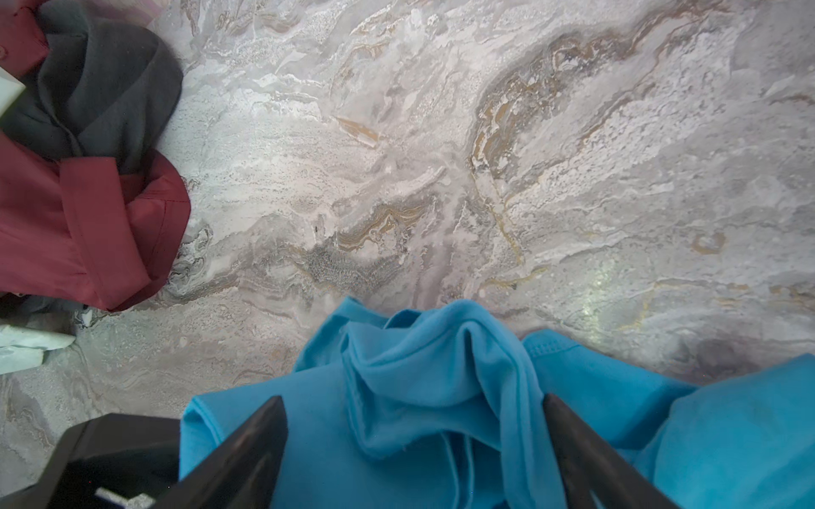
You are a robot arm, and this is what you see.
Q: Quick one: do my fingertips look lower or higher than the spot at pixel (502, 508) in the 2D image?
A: In the 2D image, the fingertips appear higher than the spot at pixel (502, 508).
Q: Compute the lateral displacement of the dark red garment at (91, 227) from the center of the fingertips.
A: Something like 27.5 centimeters left.
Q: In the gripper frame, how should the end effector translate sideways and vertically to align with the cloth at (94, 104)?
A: It's 31.4 centimeters left and 7.8 centimeters up.
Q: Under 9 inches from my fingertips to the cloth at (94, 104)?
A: no
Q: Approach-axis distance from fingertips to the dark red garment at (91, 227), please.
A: 17.3 centimeters more.
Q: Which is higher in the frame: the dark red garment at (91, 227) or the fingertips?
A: In the frame, the dark red garment at (91, 227) appears higher than the fingertips.
